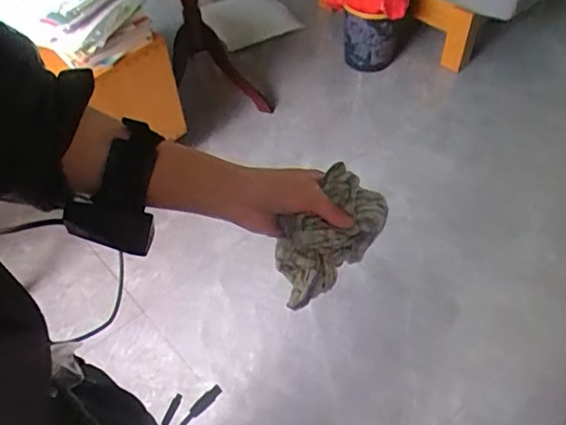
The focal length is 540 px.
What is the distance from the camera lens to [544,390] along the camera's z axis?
122.2cm

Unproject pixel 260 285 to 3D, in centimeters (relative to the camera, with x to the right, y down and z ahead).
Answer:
(-6.0, 19.7, 145.8)

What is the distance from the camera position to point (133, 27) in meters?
1.348

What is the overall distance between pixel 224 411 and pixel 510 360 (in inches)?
27.35

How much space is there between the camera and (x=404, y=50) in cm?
188.7

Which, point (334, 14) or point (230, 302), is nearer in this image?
point (230, 302)

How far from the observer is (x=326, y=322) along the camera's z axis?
4.444 feet

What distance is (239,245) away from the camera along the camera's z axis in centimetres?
150.3

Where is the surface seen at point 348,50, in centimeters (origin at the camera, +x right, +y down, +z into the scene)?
(23.7, -58.4, 194.3)

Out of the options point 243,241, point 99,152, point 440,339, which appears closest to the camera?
point 99,152

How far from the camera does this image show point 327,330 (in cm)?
134.1

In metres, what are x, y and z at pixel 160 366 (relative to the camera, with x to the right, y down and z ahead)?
(-0.304, 0.380, 1.333)

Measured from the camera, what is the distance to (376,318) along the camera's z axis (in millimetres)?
1369

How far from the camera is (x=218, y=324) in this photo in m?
1.398

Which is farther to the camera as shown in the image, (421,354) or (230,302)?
(230,302)

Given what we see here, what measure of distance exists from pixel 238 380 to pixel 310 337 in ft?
0.670

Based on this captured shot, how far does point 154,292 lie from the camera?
1.464 metres

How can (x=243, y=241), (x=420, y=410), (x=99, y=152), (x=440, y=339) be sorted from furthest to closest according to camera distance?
1. (x=243, y=241)
2. (x=440, y=339)
3. (x=420, y=410)
4. (x=99, y=152)

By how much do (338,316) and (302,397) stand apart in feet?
0.714

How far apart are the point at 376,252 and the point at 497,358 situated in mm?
396

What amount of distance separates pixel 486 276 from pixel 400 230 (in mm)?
261

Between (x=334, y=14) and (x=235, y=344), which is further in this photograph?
(x=334, y=14)

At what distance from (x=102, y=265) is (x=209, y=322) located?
1.222ft
